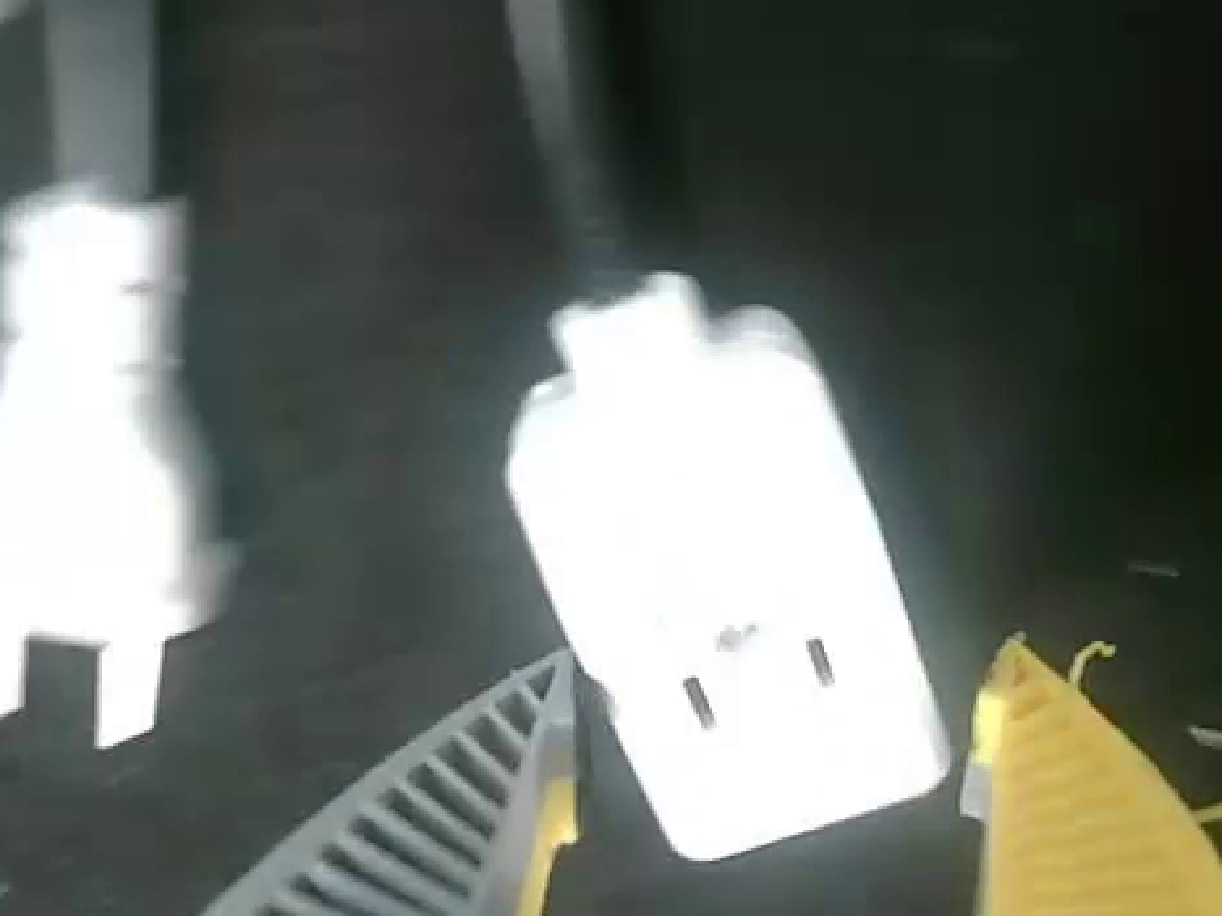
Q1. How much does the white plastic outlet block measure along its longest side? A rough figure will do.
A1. 2 inches

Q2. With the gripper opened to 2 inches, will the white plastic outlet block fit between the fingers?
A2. yep

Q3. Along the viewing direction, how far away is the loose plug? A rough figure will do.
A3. 5 inches

